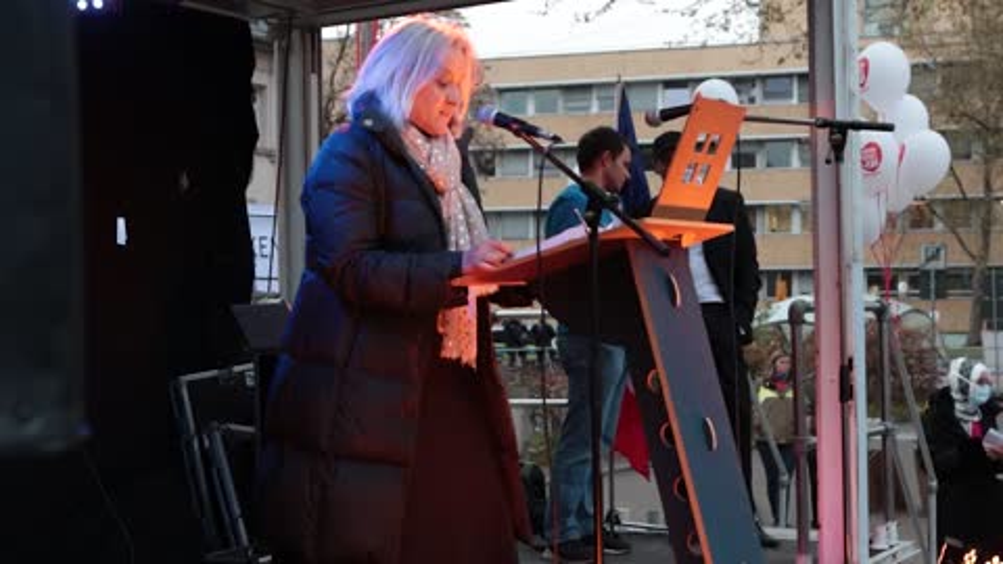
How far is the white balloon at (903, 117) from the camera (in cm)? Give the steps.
Edges: (893, 133), (927, 110)
Actual size ~ 23.6 cm
Apparent size = sqrt((927 - 893)**2 + (133 - 110)**2) = 41 px
Focal length ~ 1160 px
Distance from the camera = focal length * actual size / apparent size = 1160 * 23.6 / 41 = 667.7 cm
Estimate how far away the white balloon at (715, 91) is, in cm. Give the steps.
Edges: (692, 94), (739, 100)
Actual size ~ 23.5 cm
Apparent size = sqrt((739 - 692)**2 + (100 - 94)**2) = 47 px
Distance from the camera = focal length * actual size / apparent size = 1160 * 23.5 / 47 = 580.0 cm
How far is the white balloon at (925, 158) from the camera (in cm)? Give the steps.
Edges: (925, 129), (924, 195)
Actual size ~ 35.9 cm
Apparent size = sqrt((925 - 924)**2 + (195 - 129)**2) = 66 px
Distance from the camera = focal length * actual size / apparent size = 1160 * 35.9 / 66 = 631.0 cm
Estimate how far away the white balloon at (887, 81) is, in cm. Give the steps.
Edges: (883, 41), (883, 111)
Actual size ~ 37.7 cm
Apparent size = 111 - 41 = 70 px
Distance from the camera = focal length * actual size / apparent size = 1160 * 37.7 / 70 = 624.7 cm
